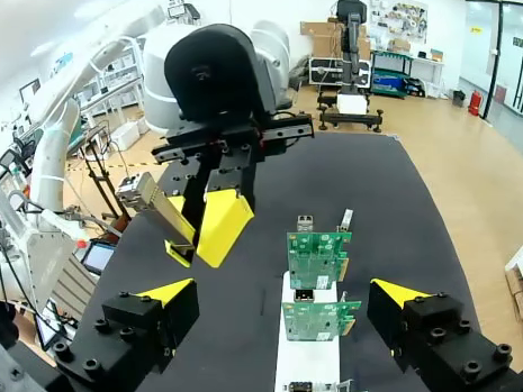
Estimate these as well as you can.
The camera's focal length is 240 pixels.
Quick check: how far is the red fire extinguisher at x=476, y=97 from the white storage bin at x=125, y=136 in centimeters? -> 548.2cm
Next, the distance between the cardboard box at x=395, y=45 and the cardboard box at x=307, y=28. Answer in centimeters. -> 169.4cm
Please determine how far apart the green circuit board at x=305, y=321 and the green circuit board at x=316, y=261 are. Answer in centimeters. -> 7.6cm
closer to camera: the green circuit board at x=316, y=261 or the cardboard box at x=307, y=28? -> the green circuit board
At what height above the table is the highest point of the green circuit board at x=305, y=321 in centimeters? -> 13.3cm
